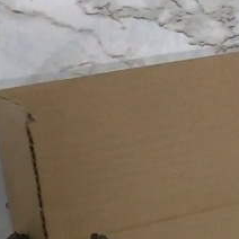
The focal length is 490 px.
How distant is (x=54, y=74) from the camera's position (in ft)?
0.579

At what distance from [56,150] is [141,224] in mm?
44

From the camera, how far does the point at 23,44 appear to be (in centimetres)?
17.3

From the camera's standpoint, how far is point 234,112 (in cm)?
19.9

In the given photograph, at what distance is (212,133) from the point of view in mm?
196

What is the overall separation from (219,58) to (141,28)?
34 mm

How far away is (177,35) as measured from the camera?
7.57 inches

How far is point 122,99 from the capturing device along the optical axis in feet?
0.601

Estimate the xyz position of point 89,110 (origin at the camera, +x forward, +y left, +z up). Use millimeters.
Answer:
(179, 11, 3)

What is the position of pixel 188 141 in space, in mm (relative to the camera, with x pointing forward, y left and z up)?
(192, -26, -9)

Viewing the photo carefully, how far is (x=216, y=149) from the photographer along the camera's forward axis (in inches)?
7.73

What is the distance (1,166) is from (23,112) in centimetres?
3.8

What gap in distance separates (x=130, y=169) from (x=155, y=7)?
0.061 metres

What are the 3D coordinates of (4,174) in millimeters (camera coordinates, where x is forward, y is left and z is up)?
(168, 41, -19)

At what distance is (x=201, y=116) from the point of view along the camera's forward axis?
19.4 cm

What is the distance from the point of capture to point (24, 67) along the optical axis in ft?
0.567
